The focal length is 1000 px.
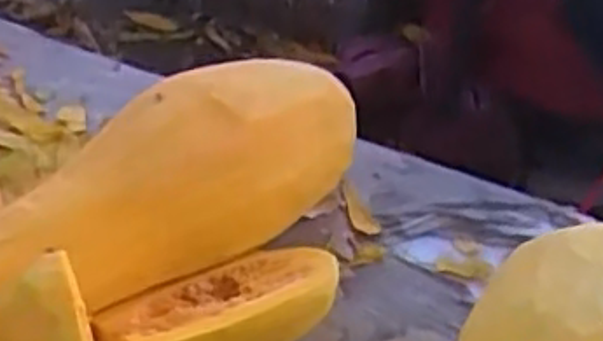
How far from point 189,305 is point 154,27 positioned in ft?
2.756

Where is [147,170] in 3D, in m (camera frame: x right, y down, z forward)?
(-0.092, 0.000, 0.594)

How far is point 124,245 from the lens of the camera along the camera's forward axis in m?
0.606

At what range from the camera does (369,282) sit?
702 millimetres

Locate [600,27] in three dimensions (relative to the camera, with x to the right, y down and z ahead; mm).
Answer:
(261, -125, 864)

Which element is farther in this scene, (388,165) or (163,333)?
(388,165)

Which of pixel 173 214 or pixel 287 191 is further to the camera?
pixel 287 191

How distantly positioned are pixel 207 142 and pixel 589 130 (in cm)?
46.6

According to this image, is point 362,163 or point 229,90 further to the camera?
point 362,163

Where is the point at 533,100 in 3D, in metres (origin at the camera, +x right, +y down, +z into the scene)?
(0.233, -0.070, 0.995)

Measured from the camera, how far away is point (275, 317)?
0.582 metres

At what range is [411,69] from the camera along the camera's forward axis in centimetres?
118.1

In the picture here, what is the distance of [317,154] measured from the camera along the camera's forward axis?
2.227 feet

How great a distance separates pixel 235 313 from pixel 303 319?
1.63 inches

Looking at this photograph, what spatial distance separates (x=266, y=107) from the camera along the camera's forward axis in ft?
2.144

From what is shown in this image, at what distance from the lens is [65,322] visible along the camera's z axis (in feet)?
1.579

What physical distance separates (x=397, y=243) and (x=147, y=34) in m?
0.766

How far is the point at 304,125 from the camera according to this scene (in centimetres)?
66.3

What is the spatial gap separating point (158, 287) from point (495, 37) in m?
0.509

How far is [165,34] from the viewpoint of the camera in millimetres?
1403

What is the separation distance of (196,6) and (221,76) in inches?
31.30

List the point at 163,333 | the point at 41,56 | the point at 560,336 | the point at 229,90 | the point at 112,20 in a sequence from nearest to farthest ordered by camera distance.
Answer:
the point at 560,336 → the point at 163,333 → the point at 229,90 → the point at 41,56 → the point at 112,20

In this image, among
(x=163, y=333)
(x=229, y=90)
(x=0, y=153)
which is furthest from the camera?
(x=0, y=153)
